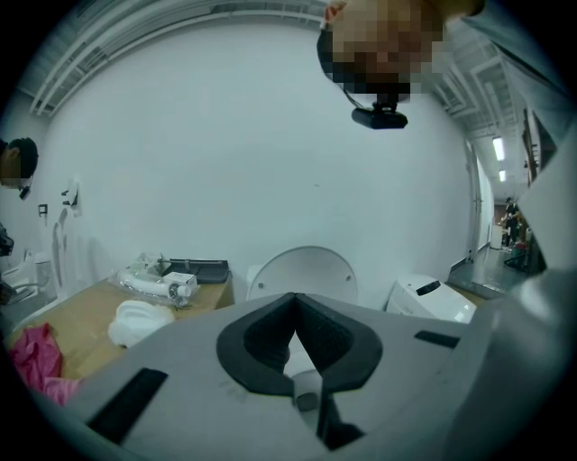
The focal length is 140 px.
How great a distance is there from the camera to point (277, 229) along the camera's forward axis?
0.574 m

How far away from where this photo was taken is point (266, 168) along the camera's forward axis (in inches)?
21.27

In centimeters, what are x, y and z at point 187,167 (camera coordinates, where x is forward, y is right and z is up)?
(47.4, -43.6, 27.1)

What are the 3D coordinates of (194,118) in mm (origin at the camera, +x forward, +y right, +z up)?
(448, -443, 520)

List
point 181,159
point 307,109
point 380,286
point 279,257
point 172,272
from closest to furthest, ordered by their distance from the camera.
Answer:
point 279,257, point 172,272, point 181,159, point 307,109, point 380,286

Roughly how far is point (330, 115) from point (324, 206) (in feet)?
1.615

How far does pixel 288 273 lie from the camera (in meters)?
0.378

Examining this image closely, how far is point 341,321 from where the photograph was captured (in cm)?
6.4

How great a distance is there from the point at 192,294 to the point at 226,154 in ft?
1.809

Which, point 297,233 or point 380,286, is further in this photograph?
point 380,286

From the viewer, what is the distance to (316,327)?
0.078m

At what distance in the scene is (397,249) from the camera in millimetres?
723

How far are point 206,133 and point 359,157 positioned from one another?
0.743 m

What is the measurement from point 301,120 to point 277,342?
765 millimetres

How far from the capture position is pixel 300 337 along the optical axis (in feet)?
0.312

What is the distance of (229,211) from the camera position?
20.88 inches

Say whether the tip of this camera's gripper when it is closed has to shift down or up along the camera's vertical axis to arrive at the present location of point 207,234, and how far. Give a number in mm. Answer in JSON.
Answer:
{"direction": "up", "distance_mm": 34}

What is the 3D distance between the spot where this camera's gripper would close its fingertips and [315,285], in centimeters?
32.0

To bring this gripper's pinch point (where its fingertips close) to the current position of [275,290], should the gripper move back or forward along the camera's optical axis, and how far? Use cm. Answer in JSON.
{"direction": "forward", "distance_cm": 26.2}

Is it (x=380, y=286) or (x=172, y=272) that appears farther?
(x=380, y=286)

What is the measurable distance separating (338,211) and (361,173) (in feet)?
0.803

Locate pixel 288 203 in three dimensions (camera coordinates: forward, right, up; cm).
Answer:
(57.2, -0.3, 11.1)

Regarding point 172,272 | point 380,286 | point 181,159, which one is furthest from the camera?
point 380,286

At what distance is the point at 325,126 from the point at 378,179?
15.60 inches

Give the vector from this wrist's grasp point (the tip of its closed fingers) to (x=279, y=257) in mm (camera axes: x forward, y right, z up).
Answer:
(259, -37, -22)

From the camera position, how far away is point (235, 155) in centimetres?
51.0

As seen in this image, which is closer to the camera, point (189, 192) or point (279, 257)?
point (279, 257)
